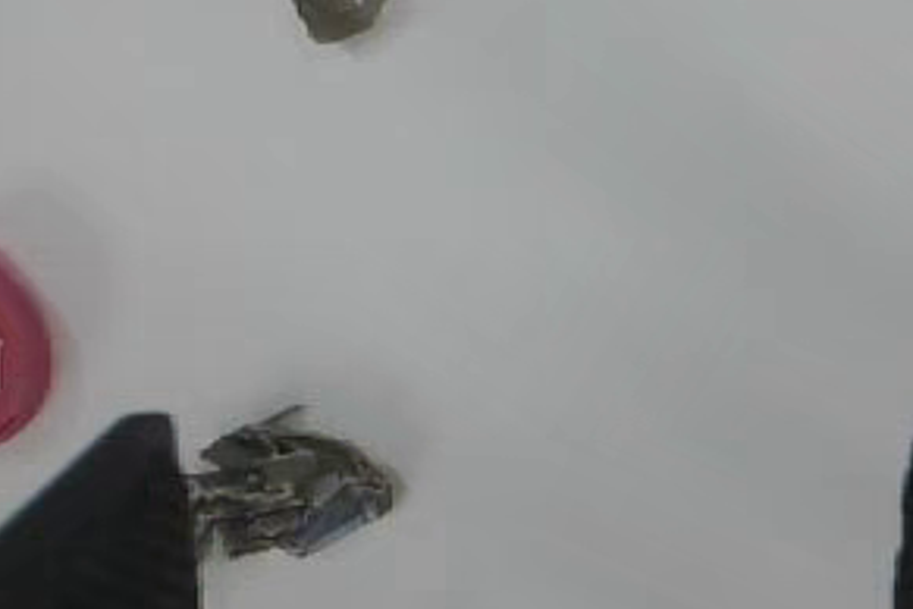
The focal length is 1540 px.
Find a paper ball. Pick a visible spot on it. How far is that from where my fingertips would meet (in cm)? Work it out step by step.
Where the fingertips would meet: at (538, 453), depth ≈ 12.1 cm
Paper ball: at (287, 488), depth ≈ 29.9 cm
Forward = object depth - fingertip depth = 29.9 - 12.1 = 17.8 cm
Right of the fingertips ≈ -5.0 cm
Down from the fingertips ≈ 4.4 cm
Distance = √(forward² + right² + down²) = √(17.8² + (-5.0)² + 4.4²) = 19.0 cm
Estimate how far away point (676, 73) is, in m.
0.32
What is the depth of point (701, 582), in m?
0.31
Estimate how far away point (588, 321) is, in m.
0.31
